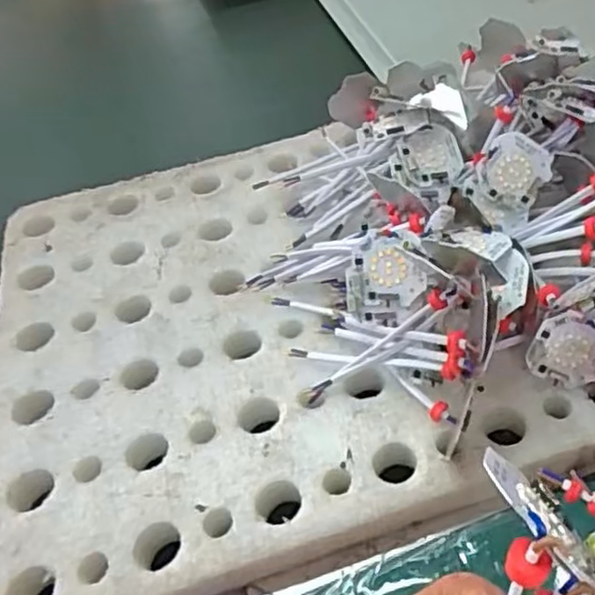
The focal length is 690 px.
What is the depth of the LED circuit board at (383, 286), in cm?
42.6
